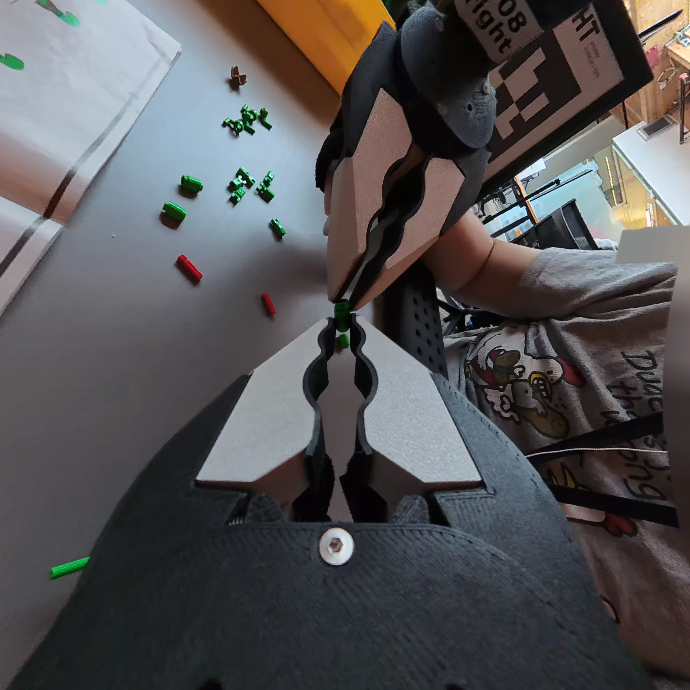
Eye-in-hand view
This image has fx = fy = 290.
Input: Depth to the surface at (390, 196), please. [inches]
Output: 7.1 inches
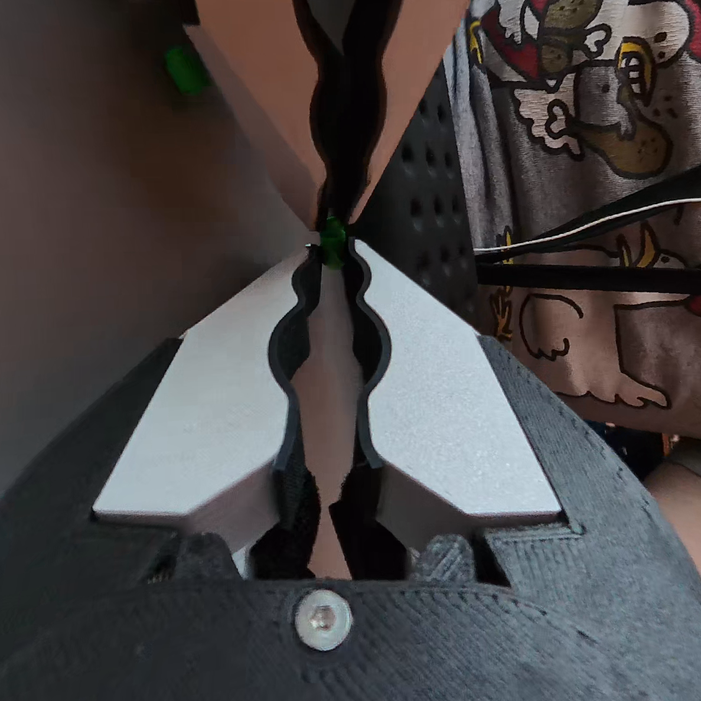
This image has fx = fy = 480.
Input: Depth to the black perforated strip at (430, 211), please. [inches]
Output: 7.4 inches
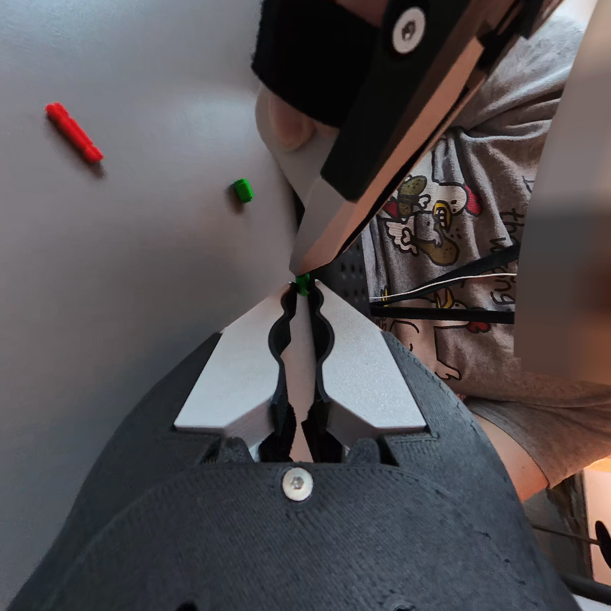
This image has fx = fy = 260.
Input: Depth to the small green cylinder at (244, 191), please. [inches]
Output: 5.3 inches
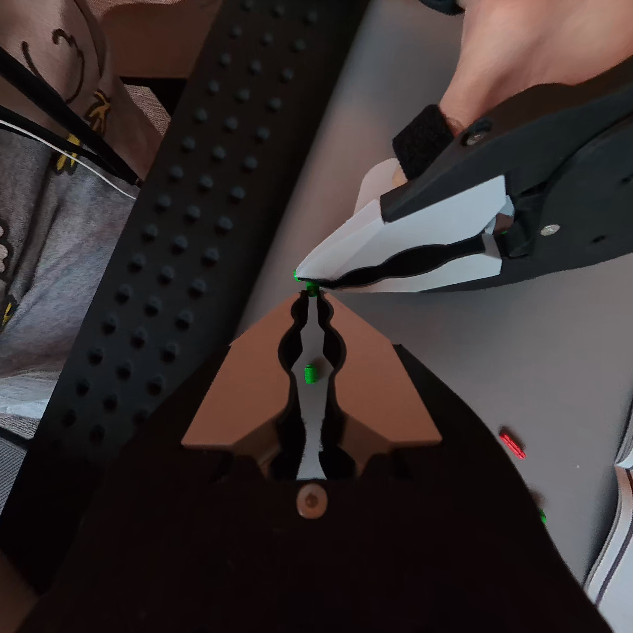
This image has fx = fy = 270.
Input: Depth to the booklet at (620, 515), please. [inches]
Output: 5.5 inches
